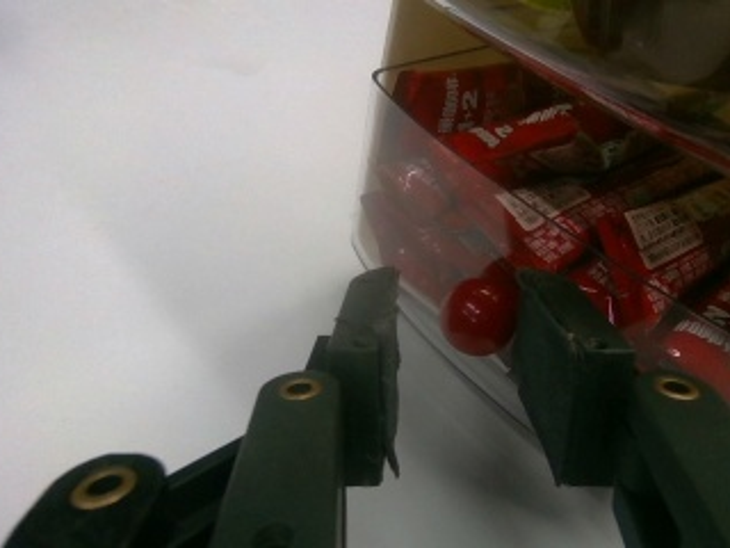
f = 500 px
Is the breadth of the red knob smaller than 0.03 m?
[a] No
[b] Yes
b
Tell me the distance from the camera to the red knob.
[a] 0.134 m
[b] 0.089 m
b
